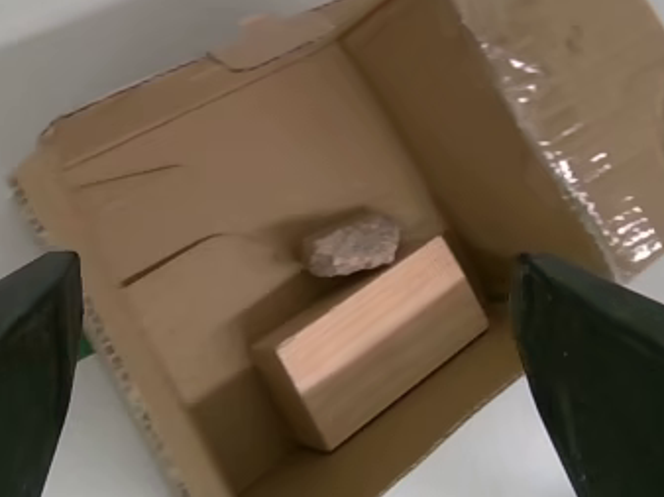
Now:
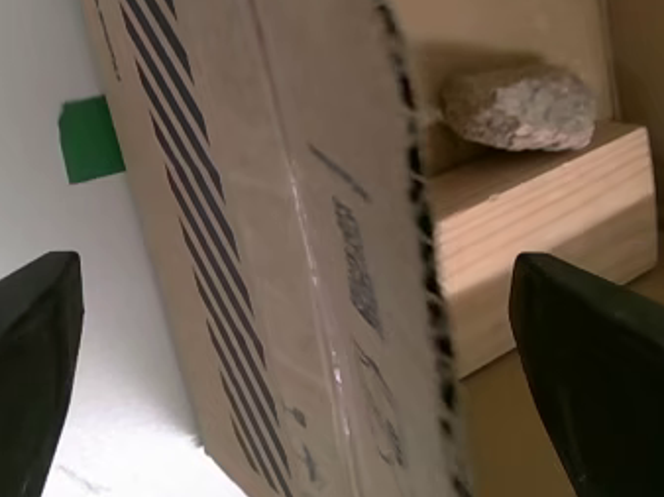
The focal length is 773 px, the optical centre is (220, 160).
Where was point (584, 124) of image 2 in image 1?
[387, 246]
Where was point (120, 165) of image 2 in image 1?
[91, 347]
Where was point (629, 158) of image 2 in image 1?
[433, 259]
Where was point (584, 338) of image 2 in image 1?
on the gripper
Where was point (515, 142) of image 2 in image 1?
[338, 270]
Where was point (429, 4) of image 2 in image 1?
[273, 197]
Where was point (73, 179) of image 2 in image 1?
hidden
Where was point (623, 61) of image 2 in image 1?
[435, 193]
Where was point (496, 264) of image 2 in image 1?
[348, 352]
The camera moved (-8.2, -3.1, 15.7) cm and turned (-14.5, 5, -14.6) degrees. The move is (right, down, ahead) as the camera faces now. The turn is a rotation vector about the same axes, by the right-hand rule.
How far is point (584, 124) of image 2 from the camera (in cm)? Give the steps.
Same point in image 1: (387, 246)
Lens distortion: small
With the camera's turn undone = (387, 246) rotated by (14.5, -5, 14.6) degrees = (316, 82)
Disparity in x = 316 - 584 = -268 px
Pixels from centre = 316 - 220 = 96 px
Depth = (focal length · move right - pixels from centre · move ahead) / disparity = (773 · (-8.2) - 96 · 15.7) / (-268) = (-6338.6 - 1507.2) / (-268) = -7845.8 / (-268) = 29.3 cm
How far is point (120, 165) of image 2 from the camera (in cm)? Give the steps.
Same point in image 1: (91, 347)
Lens distortion: small
With the camera's turn undone = (91, 347) rotated by (14.5, -5, 14.6) degrees = (6, 105)
Disparity in x = 6 - 120 = -114 px
Pixels from centre = 6 - 220 = -214 px
Depth = (focal length · move right - pixels from centre · move ahead) / disparity = (773 · (-8.2) - (-214) · 15.7) / (-114) = (-6338.6 - (-3359.8)) / (-114) = -2978.8 / (-114) = 26.1 cm
